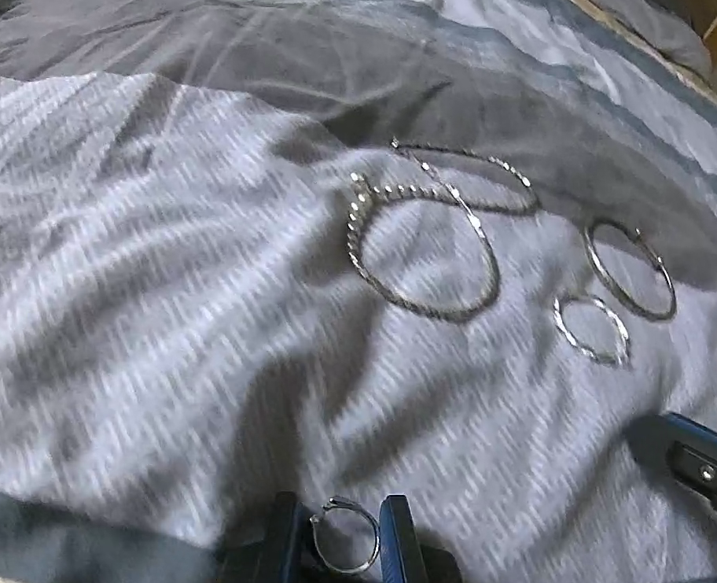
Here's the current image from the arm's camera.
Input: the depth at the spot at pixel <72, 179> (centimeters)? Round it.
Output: 15 cm.
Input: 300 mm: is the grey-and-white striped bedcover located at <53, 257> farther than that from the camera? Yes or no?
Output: No.
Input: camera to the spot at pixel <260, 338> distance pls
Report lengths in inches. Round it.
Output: Its depth is about 5 in.
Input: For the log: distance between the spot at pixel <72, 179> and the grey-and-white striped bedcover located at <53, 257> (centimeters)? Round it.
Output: I get 4 cm.
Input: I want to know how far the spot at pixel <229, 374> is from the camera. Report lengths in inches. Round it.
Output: That's 5 in.
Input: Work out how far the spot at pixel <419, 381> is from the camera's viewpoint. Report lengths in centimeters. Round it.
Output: That's 15 cm.
